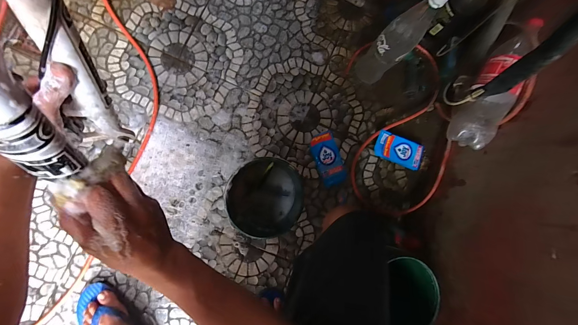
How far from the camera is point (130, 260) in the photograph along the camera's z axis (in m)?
0.271

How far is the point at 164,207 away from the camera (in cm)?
65.4

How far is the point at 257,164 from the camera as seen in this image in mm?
616

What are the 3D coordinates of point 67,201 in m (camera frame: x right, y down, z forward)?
(-0.223, 0.040, 0.245)

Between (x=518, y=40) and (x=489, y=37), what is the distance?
6.2 centimetres

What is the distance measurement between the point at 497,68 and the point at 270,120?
0.548m

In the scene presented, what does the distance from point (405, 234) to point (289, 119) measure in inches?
17.52

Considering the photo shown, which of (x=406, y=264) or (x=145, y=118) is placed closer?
(x=406, y=264)

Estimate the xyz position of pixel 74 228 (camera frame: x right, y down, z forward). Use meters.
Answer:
(-0.230, 0.070, 0.261)

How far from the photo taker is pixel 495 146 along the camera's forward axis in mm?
555

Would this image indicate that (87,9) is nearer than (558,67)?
No

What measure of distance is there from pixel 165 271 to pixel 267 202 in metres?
0.370

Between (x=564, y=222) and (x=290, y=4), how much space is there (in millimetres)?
809

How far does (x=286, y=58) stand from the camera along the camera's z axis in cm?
74.3

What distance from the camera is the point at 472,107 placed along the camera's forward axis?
57.1 cm

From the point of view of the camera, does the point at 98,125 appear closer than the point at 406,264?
Yes

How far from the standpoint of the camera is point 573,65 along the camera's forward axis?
1.494ft

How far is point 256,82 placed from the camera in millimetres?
723

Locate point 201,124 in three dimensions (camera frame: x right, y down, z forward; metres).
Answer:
(-0.247, -0.108, 0.688)

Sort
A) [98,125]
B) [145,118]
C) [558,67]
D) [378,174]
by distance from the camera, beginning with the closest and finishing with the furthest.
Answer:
[98,125], [558,67], [145,118], [378,174]

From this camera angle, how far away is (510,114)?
0.548 m

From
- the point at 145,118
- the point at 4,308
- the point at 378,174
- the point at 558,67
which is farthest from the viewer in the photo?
the point at 378,174

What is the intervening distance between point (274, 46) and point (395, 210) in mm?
619
